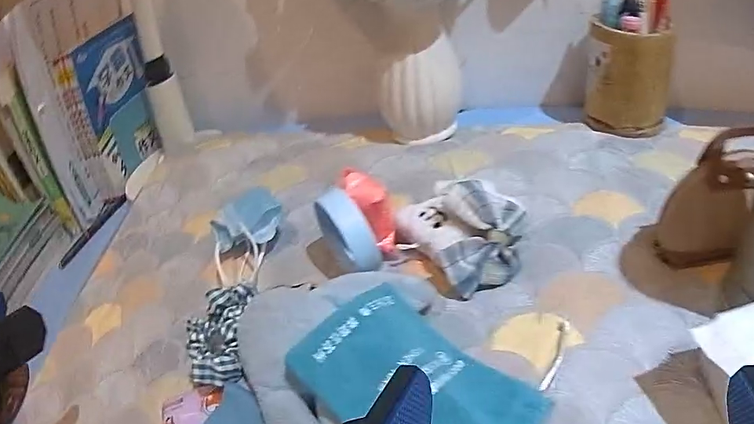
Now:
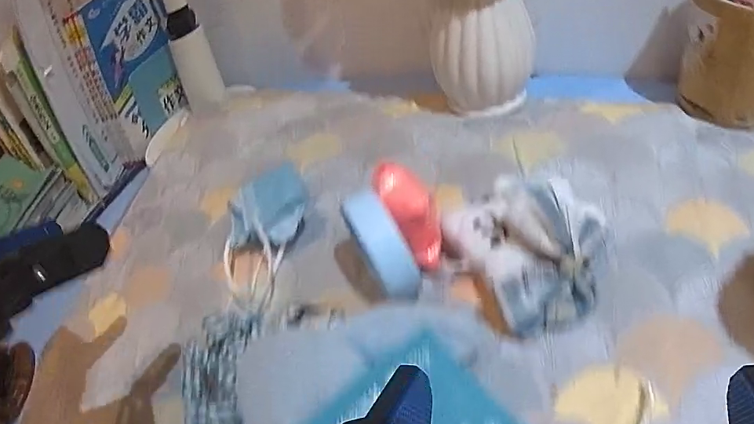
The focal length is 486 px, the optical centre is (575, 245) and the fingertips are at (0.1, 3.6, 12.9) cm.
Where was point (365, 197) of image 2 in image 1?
[334, 193]
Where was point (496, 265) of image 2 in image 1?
[439, 240]
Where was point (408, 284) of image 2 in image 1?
[371, 261]
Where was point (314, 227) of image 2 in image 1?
[287, 235]
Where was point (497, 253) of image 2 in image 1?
[439, 231]
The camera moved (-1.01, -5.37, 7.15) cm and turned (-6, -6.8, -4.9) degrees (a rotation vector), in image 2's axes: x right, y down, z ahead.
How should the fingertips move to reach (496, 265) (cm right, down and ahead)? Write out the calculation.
In image 1: (439, 240)
Lens distortion: small
Without the rotation = (439, 240) rotated by (6, 6.8, 4.9) degrees = (502, 181)
Disparity in y = 181 − 265 = -84 px
Pixels from centre = 181 − 245 = -64 px
Depth = (focal length × move down − pixels from centre × move ahead) / disparity = (486 × (-5.37) − (-64) × 7.15) / (-84) = (-2609.82 − (-457.6)) / (-84) = -2152.22 / (-84) = 25.6 cm
Right of the camera = (x − centre x) × depth / focal length = (496 − 575) × 25.6 / 486 = -4.2 cm
Down from the camera = (y − centre y) × depth / focal length = (265 − 245) × 25.6 / 486 = 1.1 cm
From the fingertips = (right, down, depth) − fingertips = (-4.2, 1.1, 25.6) − (0.1, 3.6, 12.9) = (-4.3, -2.5, 12.7) cm
If I closed now, would that point be between the fingertips? no
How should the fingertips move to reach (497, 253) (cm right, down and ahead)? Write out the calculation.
In image 1: (439, 231)
Lens distortion: small
Without the rotation = (439, 231) rotated by (6, 6.8, 4.9) degrees = (502, 172)
Disparity in y = 172 − 253 = -81 px
Pixels from centre = 172 − 245 = -73 px
Depth = (focal length × move down − pixels from centre × move ahead) / disparity = (486 × (-5.37) − (-73) × 7.15) / (-81) = (-2609.82 − (-521.95)) / (-81) = -2087.87 / (-81) = 25.8 cm
Right of the camera = (x − centre x) × depth / focal length = (497 − 575) × 25.8 / 486 = -4.1 cm
Down from the camera = (y − centre y) × depth / focal length = (253 − 245) × 25.8 / 486 = 0.4 cm
From the fingertips = (right, down, depth) − fingertips = (-4.1, 0.4, 25.8) − (0.1, 3.6, 12.9) = (-4.2, -3.2, 12.9) cm
If I closed now, would that point be between the fingertips? no
